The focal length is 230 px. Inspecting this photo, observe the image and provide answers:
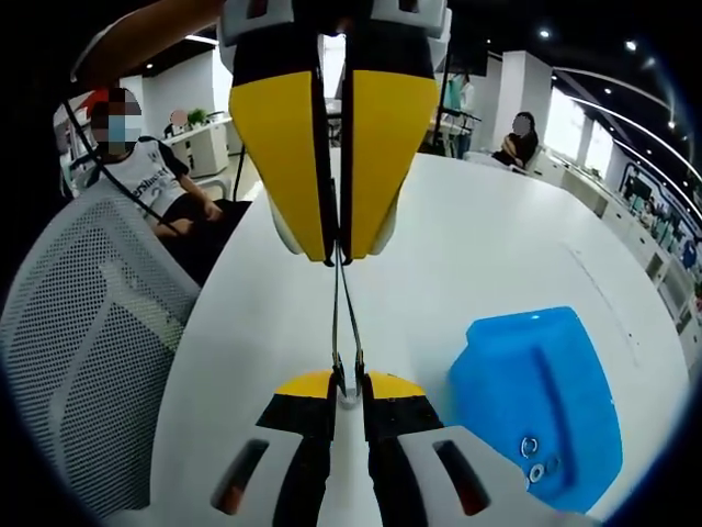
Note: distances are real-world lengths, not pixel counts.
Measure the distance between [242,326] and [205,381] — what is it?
0.193 ft

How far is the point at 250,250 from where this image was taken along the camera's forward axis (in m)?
0.25

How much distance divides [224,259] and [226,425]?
18.3 centimetres

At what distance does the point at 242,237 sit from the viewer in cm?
27.3

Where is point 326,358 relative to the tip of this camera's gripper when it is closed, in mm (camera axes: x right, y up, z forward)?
(-24, -5, 37)

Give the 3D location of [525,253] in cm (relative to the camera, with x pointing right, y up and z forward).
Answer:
(25.6, 2.3, 27.6)

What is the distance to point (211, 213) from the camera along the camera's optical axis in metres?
0.69

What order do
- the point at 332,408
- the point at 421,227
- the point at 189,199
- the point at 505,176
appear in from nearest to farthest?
the point at 332,408 → the point at 421,227 → the point at 505,176 → the point at 189,199

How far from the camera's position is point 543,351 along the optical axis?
0.494 feet

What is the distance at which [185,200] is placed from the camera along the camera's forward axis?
647mm

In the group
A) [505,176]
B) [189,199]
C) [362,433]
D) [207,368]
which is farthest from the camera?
[189,199]

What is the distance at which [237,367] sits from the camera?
14.9 centimetres

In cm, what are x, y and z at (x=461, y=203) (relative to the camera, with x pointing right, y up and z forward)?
(19.4, 11.7, 37.7)

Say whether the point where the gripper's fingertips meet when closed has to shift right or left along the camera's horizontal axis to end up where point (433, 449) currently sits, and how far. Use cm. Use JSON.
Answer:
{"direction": "right", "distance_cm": 1.9}

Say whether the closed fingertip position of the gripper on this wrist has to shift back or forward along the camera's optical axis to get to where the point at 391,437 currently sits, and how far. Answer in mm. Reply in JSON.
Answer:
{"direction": "back", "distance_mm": 69}

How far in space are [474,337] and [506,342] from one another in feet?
0.17

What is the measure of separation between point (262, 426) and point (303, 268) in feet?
0.61

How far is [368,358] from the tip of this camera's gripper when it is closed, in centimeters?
3.9

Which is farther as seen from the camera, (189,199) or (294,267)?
(189,199)

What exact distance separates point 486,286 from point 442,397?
0.457 feet

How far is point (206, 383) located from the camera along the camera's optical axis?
0.440 feet

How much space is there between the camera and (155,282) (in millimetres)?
159

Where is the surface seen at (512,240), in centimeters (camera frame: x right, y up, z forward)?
(24.6, 4.3, 29.7)

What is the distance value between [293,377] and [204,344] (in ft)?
0.28

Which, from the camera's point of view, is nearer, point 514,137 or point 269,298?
point 269,298

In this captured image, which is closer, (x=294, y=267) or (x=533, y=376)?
(x=533, y=376)

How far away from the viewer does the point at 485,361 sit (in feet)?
0.35
